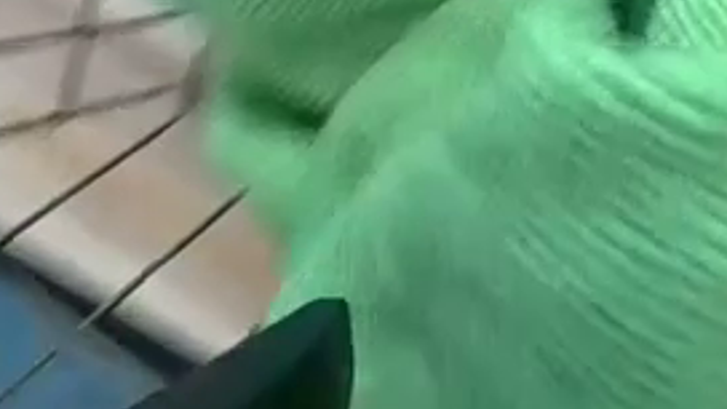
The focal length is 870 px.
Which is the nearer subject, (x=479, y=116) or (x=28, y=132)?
(x=479, y=116)

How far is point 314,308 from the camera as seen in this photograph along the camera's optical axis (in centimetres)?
10.2

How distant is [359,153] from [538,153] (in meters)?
0.039

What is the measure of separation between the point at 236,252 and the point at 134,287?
0.046 m

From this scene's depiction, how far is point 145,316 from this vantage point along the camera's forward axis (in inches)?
11.42

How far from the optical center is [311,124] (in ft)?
0.447

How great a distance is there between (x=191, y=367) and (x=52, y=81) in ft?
0.317

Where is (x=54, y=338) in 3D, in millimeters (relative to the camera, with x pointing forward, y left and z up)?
(315, 101, -45)

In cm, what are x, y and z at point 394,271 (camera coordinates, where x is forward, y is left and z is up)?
(10.1, -0.4, -0.8)

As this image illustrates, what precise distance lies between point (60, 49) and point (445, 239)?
194mm

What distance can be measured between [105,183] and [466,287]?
0.200m

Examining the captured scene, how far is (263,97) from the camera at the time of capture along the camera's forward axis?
137mm

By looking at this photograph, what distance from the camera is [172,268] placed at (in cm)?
27.5

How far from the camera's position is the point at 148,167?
262mm

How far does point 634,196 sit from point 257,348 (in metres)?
0.041

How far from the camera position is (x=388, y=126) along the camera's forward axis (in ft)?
0.375

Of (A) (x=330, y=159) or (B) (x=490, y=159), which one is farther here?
(A) (x=330, y=159)

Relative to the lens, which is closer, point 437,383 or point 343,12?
point 437,383

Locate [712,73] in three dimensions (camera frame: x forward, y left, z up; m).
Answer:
(0.074, -0.031, 0.012)

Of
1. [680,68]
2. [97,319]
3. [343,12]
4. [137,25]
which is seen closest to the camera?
[680,68]

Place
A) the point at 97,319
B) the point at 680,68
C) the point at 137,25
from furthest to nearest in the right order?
the point at 97,319
the point at 137,25
the point at 680,68

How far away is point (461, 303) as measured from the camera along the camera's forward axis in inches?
3.67

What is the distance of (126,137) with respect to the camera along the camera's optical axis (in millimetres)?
261
